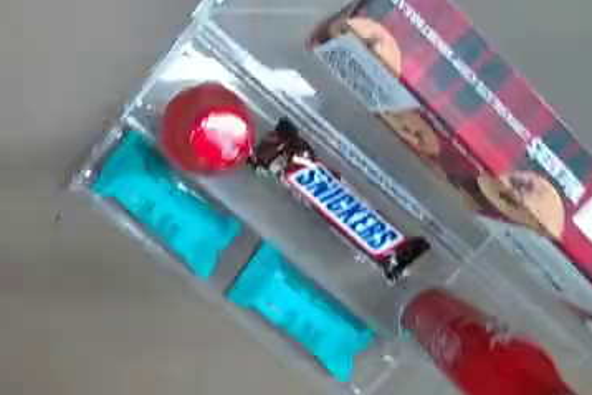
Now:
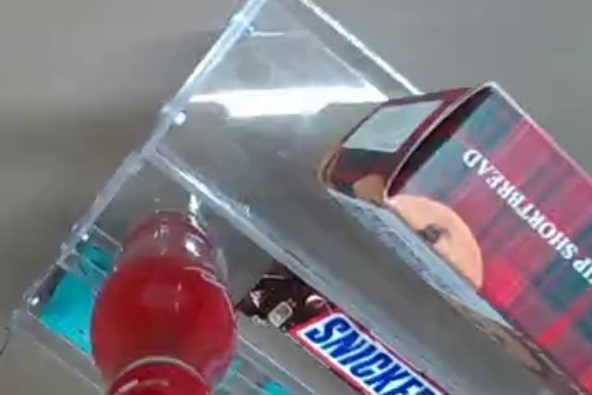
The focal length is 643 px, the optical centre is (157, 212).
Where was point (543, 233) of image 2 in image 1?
[434, 42]
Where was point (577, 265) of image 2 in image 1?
[454, 62]
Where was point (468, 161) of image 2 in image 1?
[393, 0]
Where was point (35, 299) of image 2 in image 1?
[89, 172]
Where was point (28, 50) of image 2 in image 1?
out of view
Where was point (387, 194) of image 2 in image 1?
[348, 18]
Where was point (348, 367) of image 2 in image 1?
[324, 204]
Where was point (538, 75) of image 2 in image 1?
[470, 14]
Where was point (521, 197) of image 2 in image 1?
[423, 21]
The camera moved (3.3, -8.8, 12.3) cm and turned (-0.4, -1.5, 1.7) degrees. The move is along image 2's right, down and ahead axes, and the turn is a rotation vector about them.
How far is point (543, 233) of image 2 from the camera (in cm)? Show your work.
In image 1: (434, 42)
Lens distortion: small
Corrected for the turn = (434, 42) rotated by (0.4, 1.5, -1.7) degrees = (449, 27)
Disparity in y = 27 - 233 = -206 px
Pixels from centre = 27 - 212 = -185 px
Depth = (focal length · move down - pixels from centre · move ahead) / disparity = (643 · (-8.8) - (-185) · 12.3) / (-206) = (-5658.4 - (-2275.5)) / (-206) = -3382.9 / (-206) = 16.4 cm
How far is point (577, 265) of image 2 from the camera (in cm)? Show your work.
In image 1: (454, 62)
Lens distortion: small
Corrected for the turn = (454, 62) rotated by (0.4, 1.5, -1.7) degrees = (470, 46)
Disparity in y = 46 - 265 = -219 px
Pixels from centre = 46 - 212 = -166 px
Depth = (focal length · move down - pixels from centre · move ahead) / disparity = (643 · (-8.8) - (-166) · 12.3) / (-219) = (-5658.4 - (-2041.8)) / (-219) = -3616.6 / (-219) = 16.5 cm
